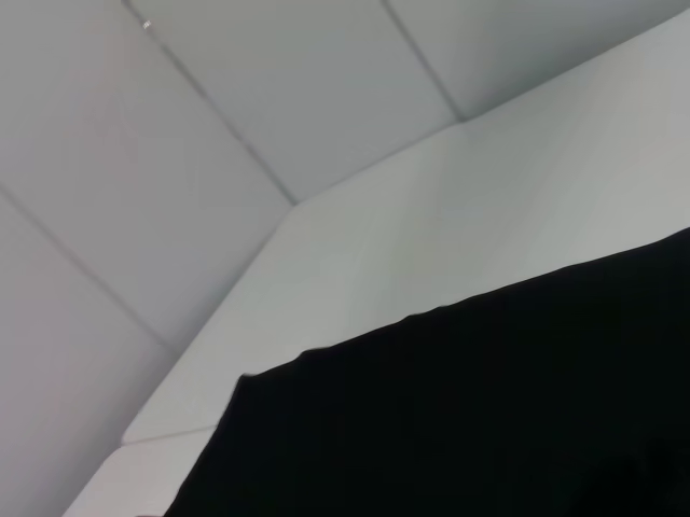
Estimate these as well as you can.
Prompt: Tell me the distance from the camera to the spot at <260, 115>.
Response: 1197 millimetres

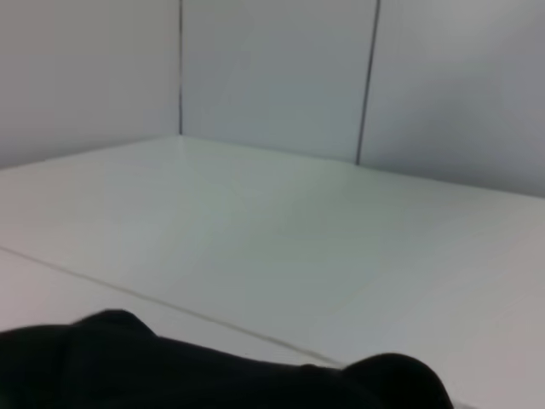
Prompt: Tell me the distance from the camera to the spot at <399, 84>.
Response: 879 millimetres

